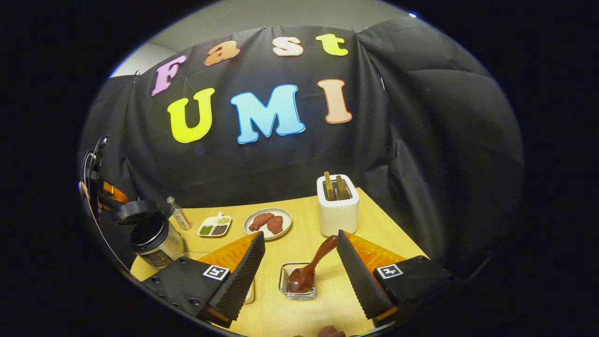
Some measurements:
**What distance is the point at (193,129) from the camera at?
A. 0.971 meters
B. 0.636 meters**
B

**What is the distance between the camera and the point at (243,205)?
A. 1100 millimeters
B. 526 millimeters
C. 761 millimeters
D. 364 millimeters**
C

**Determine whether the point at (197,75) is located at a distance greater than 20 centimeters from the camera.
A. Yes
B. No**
A

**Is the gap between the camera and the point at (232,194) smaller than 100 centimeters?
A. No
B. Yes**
B

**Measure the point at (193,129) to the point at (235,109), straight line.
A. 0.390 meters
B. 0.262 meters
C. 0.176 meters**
B

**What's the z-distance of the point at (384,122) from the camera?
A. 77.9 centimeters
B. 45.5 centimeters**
A

